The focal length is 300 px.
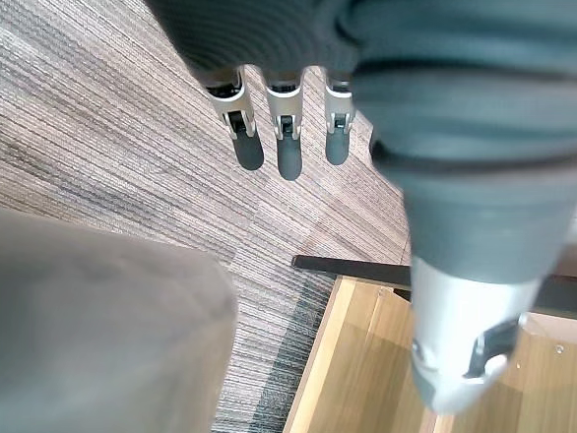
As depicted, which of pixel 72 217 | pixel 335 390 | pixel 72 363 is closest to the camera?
pixel 72 363

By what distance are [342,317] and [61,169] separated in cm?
37.5

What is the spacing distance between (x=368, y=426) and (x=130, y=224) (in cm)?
42.0

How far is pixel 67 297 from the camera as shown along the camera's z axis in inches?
7.20

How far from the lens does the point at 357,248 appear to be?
0.580m

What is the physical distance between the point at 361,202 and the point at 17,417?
553 millimetres

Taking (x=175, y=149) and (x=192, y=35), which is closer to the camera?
(x=192, y=35)

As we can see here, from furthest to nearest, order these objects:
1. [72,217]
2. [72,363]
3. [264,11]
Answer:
[72,217] > [72,363] > [264,11]

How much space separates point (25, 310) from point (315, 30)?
21.6 centimetres

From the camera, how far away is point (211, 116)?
41.8cm

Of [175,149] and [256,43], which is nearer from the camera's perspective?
[256,43]

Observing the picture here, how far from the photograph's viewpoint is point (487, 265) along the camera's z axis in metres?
0.046

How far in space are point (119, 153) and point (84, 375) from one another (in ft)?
0.904

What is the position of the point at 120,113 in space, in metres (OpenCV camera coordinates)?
(-0.195, -0.120, 0.357)

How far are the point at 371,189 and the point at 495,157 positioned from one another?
1.946 feet

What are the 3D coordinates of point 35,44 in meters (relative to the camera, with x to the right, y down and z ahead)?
(-0.260, -0.177, 0.317)

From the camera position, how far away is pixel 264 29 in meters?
0.055

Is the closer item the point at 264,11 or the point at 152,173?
the point at 264,11

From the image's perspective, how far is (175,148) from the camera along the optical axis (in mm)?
390

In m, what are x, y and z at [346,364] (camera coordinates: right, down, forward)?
(0.080, 0.202, 0.399)

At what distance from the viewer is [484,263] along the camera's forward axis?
0.046 meters

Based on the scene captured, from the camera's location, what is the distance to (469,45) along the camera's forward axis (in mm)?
35

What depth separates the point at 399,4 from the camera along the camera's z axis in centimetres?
3.7
